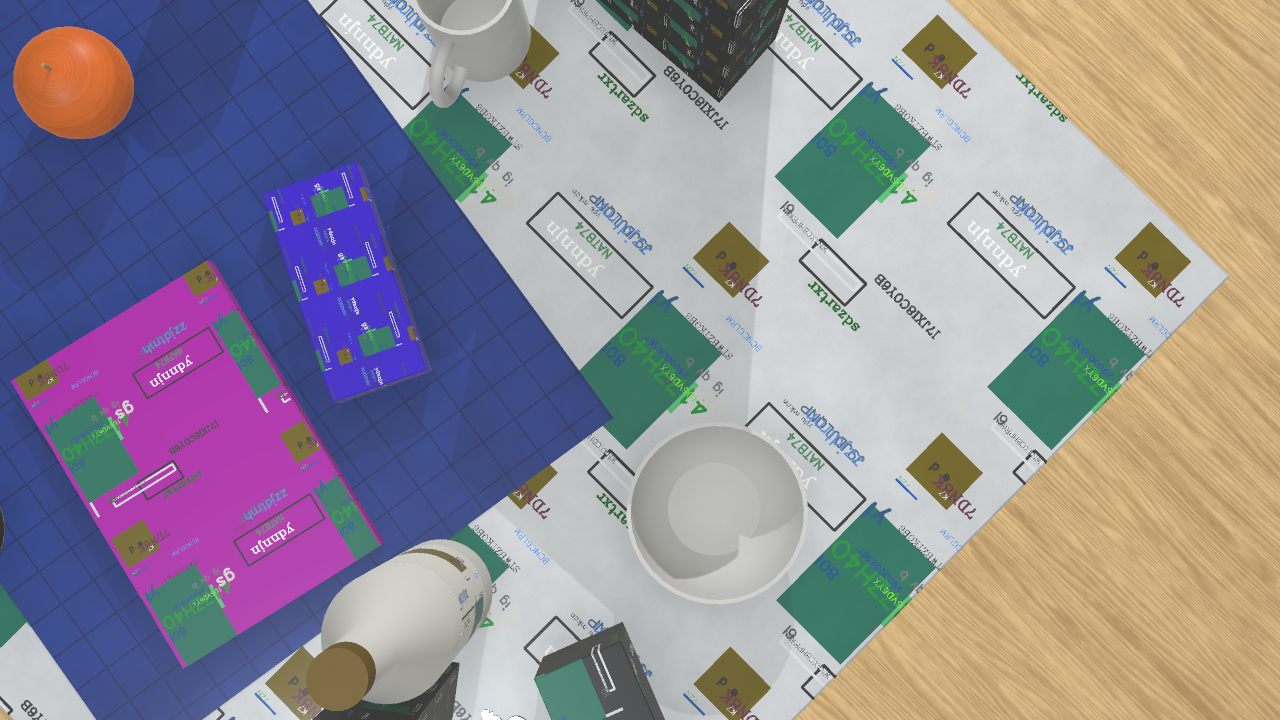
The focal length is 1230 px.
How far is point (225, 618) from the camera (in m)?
0.876
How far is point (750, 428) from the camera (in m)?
0.854
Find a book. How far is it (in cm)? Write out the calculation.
Pixel: (197, 463)
Edges: (110, 320), (284, 605)
Span in pixels = sqrt((284 - 110)**2 + (605 - 320)**2) = 334 px
Actual span ~ 24.2 cm
Distance = focal length * actual span / span in pixels = 1230 * 24.2 / 334 = 89.1 cm
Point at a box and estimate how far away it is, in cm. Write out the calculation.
Pixel: (346, 283)
Edges: (310, 177), (382, 387)
Span in pixels = sqrt((382 - 310)**2 + (387 - 177)**2) = 222 px
Actual span ~ 16.0 cm
Distance = focal length * actual span / span in pixels = 1230 * 16.0 / 222 = 88.6 cm
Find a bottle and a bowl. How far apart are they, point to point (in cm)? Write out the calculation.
Bottle: pixel (399, 626), depth ~ 66.2 cm
Bowl: pixel (717, 513), depth ~ 88.8 cm
Gap across the image ~ 18.9 cm
Depth gap = 88.8 - 66.2 = 22.6 cm
Distance = sqrt(gap across the image**2 + depth gap**2) = sqrt(18.9**2 + 22.6**2) = 29.5 cm
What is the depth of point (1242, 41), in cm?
172.1
